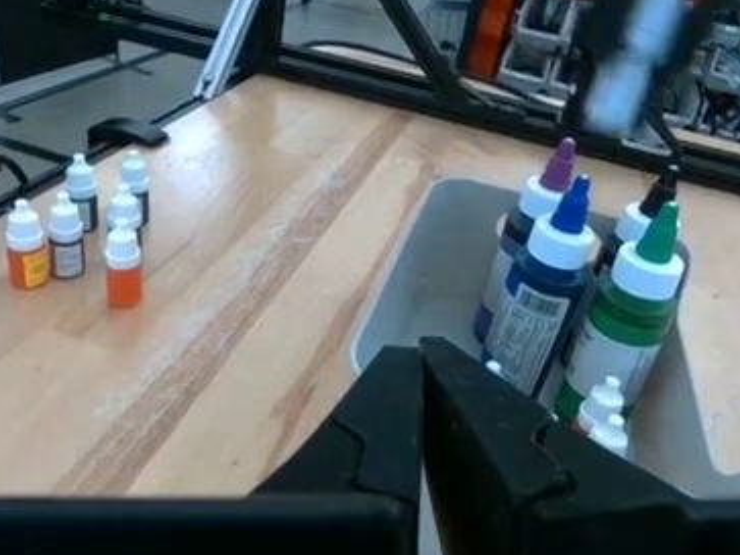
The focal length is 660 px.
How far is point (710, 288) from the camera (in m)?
0.47
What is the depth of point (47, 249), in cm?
35.8
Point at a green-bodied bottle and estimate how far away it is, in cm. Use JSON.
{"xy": [632, 307], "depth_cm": 28.6}
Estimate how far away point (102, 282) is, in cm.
37.1
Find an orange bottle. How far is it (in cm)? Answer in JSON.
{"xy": [121, 241], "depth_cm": 34.1}
